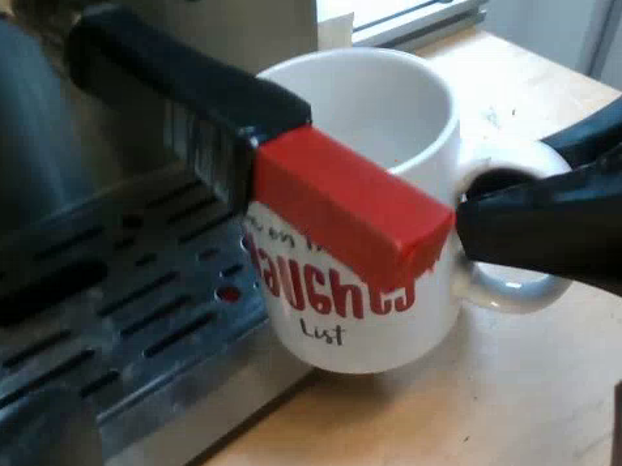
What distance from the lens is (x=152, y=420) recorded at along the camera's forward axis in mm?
299

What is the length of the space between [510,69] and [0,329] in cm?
49.4

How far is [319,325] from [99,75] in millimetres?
120

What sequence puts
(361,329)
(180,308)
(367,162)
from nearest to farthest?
(367,162) → (361,329) → (180,308)

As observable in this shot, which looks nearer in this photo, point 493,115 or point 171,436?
point 171,436

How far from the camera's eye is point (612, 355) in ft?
1.37

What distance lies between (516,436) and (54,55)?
26.4cm

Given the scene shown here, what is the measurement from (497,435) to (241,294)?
0.14 m

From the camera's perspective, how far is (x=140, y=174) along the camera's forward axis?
0.41 metres

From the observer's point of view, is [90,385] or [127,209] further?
[127,209]

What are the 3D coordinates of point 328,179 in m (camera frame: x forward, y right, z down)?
(0.181, 0.004, -0.012)

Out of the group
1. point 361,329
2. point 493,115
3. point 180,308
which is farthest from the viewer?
point 493,115

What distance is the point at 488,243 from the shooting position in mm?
260

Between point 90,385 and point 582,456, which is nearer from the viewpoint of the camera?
point 90,385

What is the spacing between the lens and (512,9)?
4.613ft

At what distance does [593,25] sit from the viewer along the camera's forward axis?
131.5cm

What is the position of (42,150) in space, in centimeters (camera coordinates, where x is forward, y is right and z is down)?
(35.6, -11.7, -3.6)

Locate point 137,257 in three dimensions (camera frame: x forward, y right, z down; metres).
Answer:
(0.363, -0.078, 0.011)

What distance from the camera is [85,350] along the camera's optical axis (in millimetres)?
317

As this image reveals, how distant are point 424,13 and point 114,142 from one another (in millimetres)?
381

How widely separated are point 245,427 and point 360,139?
144 mm

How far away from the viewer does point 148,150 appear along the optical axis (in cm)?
40.3

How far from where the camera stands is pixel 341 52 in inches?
11.73
